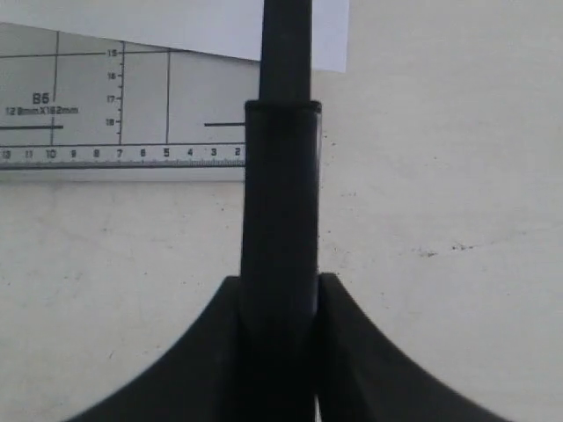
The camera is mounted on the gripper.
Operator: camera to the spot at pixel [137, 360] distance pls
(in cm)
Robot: 21.0 cm
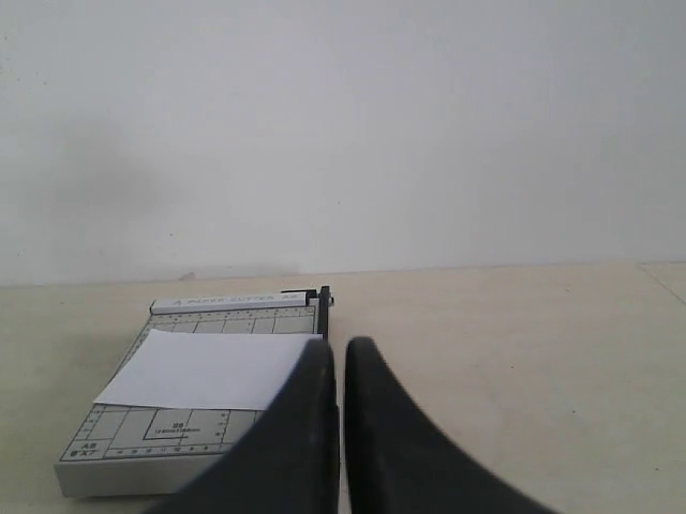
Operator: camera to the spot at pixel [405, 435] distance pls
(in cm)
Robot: 7.8 cm
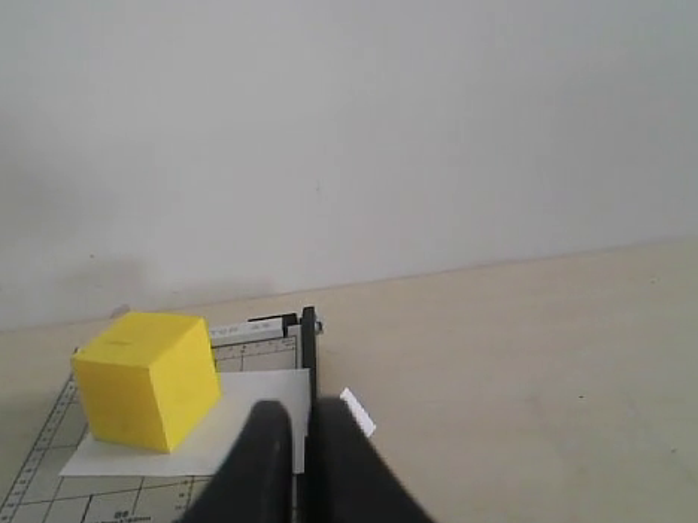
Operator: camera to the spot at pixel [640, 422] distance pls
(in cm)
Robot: 47.9 cm
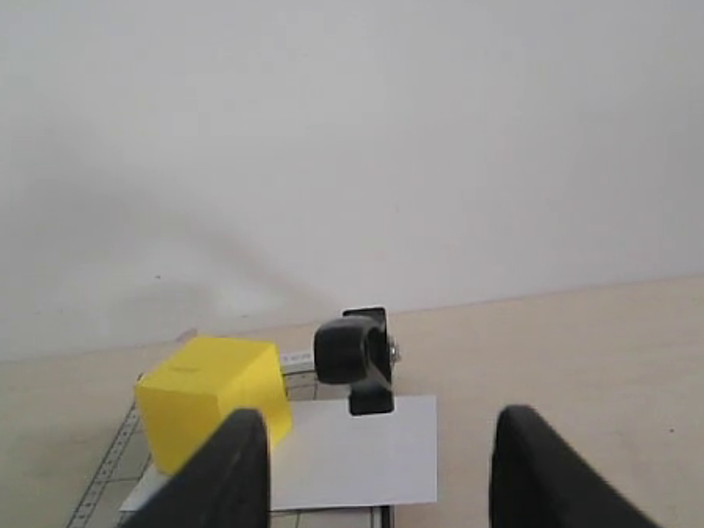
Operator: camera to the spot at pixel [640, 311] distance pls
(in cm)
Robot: 65.0 cm
